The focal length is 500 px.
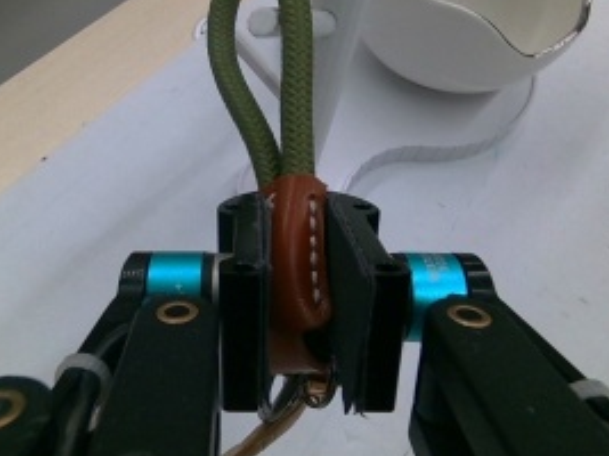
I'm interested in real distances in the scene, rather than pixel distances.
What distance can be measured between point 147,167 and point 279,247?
20.6 cm

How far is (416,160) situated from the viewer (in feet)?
1.008

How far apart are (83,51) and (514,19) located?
0.933 feet

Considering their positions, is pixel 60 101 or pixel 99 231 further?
pixel 60 101

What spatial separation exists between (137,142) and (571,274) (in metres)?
0.255

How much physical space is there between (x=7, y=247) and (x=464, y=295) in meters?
0.239

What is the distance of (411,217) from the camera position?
0.289m

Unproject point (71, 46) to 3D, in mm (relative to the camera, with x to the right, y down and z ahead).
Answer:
(-165, -129, 330)

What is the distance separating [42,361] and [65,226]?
0.070 metres

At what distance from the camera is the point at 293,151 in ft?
0.306

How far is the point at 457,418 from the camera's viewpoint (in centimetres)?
6.6

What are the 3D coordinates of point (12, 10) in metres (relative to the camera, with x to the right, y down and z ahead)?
(-0.724, -0.542, 1.133)

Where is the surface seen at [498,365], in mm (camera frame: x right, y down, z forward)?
(24, 17, 65)

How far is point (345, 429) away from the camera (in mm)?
233

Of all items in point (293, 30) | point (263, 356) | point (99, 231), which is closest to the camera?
point (263, 356)

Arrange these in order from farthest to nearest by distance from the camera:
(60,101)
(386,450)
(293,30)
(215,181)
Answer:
(60,101), (215,181), (386,450), (293,30)

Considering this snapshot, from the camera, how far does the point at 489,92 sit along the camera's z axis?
1.067ft

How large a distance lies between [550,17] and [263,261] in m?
0.295

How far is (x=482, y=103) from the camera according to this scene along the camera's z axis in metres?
0.320

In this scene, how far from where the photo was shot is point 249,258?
0.265 feet

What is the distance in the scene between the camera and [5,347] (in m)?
0.220

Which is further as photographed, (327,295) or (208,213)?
(208,213)

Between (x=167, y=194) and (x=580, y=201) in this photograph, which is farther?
(x=580, y=201)
